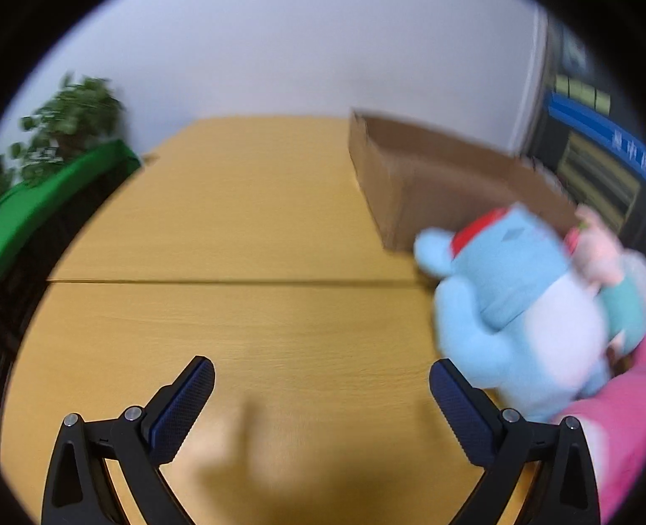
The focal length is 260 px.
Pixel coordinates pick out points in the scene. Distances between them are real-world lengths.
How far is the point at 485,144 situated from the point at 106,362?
1.26 meters

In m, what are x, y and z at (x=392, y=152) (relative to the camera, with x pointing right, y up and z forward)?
(0.139, 0.226, 0.477)

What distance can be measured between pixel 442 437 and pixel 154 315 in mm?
247

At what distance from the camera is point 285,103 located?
734mm

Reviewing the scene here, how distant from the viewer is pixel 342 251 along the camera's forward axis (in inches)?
10.36

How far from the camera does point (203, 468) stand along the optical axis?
108 millimetres

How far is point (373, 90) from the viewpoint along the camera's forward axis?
71.9 cm

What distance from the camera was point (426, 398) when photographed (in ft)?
0.52

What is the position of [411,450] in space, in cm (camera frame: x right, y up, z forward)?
(5.9, -12.2, 12.9)

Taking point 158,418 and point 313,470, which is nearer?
point 158,418

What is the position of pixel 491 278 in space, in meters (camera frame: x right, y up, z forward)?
(0.113, -0.009, 0.146)

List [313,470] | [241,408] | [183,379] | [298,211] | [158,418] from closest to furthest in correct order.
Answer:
1. [158,418]
2. [183,379]
3. [313,470]
4. [241,408]
5. [298,211]

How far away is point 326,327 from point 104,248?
11.15 inches

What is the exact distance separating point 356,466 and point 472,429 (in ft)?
0.31

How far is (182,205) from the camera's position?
305mm

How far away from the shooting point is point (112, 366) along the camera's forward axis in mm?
142

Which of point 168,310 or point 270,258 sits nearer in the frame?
point 168,310

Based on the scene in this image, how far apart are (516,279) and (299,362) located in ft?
0.53

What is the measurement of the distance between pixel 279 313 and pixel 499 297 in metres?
0.16

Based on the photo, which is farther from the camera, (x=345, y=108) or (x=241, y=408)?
(x=345, y=108)

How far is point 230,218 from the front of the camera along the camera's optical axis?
290mm

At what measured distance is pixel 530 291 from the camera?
124mm

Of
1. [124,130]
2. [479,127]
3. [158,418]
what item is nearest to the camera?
[158,418]
